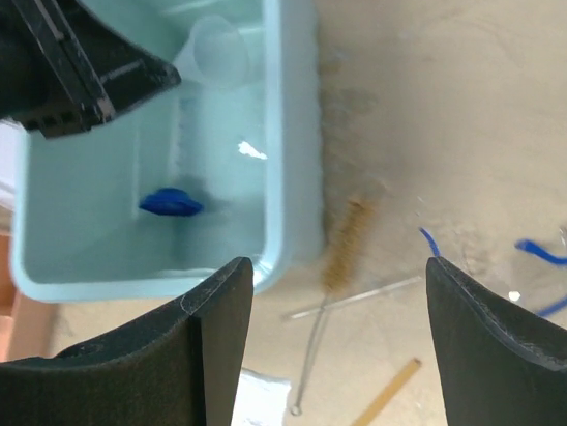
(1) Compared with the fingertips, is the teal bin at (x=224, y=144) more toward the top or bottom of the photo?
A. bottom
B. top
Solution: B
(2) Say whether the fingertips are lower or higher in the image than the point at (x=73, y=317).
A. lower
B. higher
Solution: B
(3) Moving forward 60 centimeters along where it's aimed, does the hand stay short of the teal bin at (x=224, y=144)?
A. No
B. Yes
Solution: A
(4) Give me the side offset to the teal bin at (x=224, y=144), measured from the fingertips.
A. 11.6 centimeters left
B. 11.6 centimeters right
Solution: A
